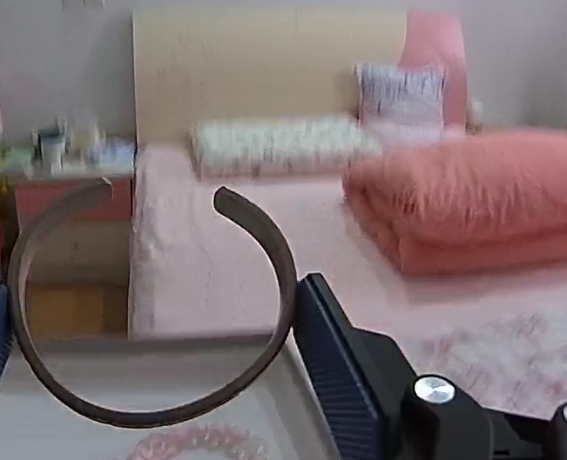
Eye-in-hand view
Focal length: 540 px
What's the spatial distance between pixel 279,31 and pixel 208,192?
A: 1.35 m B: 0.83 m
B
Tell me which of pixel 208,192 and pixel 320,84 sits nearer to the lens.
A: pixel 208,192 B: pixel 320,84
A
Say the depth of pixel 130,73.
A: 2.06 m B: 9.12 m C: 19.19 m D: 4.33 m
A
In this picture, how far from the camera is pixel 213,291?
A: 0.51 m B: 0.11 m C: 1.13 m D: 0.23 m
C
Is pixel 491,38 in excess of 4 m from the lens?
A: Yes B: No
B
